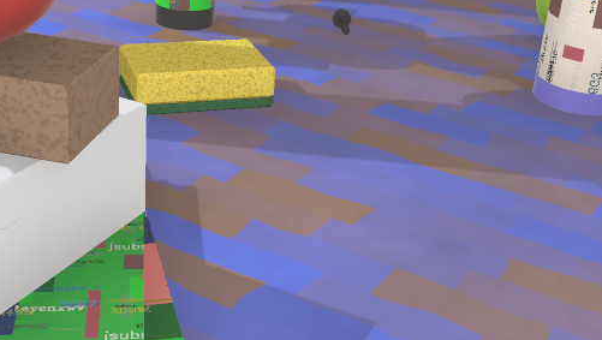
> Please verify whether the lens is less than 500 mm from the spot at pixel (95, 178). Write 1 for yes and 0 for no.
1
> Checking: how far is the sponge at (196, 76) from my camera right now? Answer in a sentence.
The sponge at (196, 76) sits about 556 mm away.
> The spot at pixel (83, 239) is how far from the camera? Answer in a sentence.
It's roughly 370 mm from the lens.
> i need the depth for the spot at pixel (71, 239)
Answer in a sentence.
It's roughly 363 mm from the lens.
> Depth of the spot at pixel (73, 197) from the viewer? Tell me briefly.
Roughly 357 mm.
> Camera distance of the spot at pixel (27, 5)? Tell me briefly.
Roughly 322 mm from the viewpoint.
